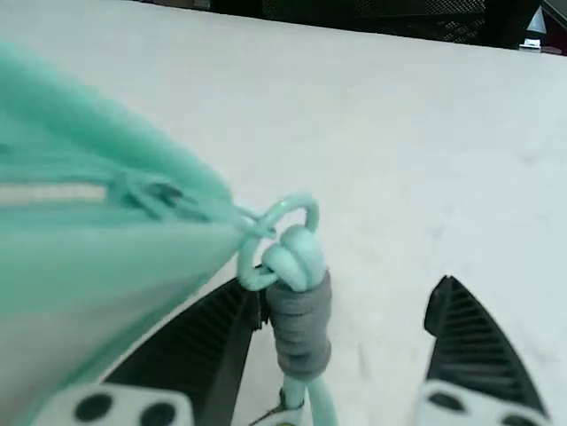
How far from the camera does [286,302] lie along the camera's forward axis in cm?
11.5

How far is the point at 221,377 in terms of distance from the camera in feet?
0.304

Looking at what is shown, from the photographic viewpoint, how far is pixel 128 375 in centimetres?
8.5

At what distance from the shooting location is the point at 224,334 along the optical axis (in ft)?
0.337

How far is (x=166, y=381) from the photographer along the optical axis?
0.086 metres

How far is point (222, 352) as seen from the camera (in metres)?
0.097

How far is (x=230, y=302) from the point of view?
113 millimetres

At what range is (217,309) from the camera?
11.1 centimetres

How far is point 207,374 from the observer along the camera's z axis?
0.293 ft
